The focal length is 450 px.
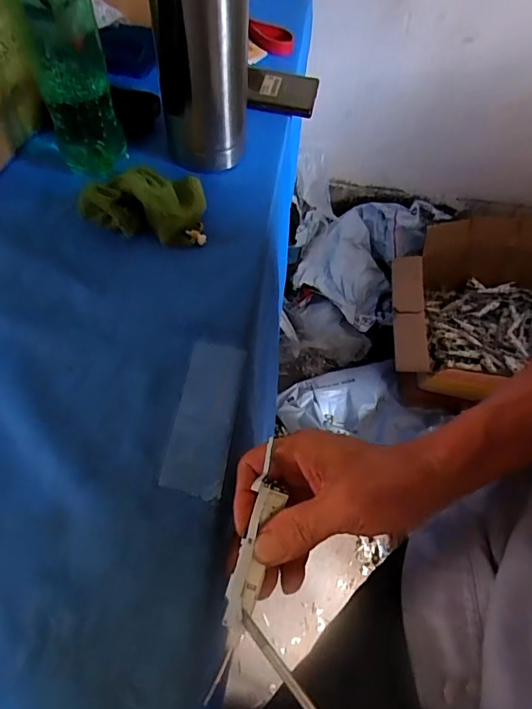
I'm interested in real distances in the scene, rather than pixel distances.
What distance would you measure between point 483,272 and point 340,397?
1.365ft

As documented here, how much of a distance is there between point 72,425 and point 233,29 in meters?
0.333

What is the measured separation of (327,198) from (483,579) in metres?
0.789

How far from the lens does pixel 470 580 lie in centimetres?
30.6

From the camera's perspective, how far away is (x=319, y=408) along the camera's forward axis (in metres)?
1.003

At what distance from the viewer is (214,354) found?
0.344 metres

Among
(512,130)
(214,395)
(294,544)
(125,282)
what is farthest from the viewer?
(512,130)

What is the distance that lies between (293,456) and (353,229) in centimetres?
75.8

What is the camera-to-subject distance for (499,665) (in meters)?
0.263

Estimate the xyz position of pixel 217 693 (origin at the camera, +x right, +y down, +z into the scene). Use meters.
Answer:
(-0.027, 0.189, 0.252)

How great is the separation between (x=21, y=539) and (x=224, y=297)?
22.3 centimetres

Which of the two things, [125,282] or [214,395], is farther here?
[125,282]

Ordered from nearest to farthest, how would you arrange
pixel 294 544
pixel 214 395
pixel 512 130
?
pixel 294 544
pixel 214 395
pixel 512 130

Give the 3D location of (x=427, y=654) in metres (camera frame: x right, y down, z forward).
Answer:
(0.101, 0.187, 0.282)

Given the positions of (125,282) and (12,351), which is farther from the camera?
(125,282)

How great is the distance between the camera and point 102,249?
390 mm

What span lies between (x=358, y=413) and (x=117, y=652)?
2.640 ft

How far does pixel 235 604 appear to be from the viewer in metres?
0.262

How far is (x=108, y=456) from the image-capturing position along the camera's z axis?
0.300 meters

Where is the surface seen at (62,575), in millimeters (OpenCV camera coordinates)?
(-119, 129, 264)

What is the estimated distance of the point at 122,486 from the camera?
11.49 inches

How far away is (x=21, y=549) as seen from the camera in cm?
27.0

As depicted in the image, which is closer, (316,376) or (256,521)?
(256,521)
